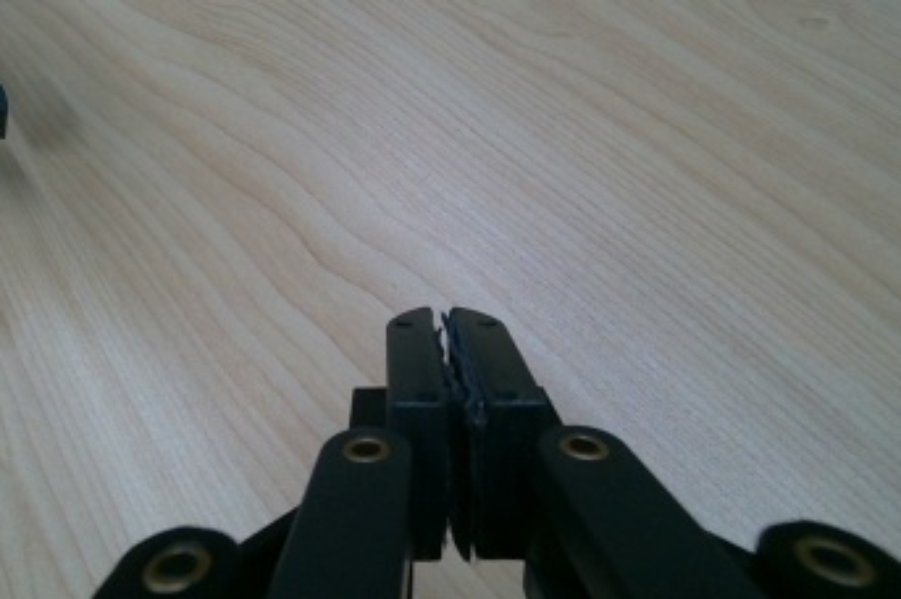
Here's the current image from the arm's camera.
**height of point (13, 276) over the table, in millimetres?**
0 millimeters

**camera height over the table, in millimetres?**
153 millimeters

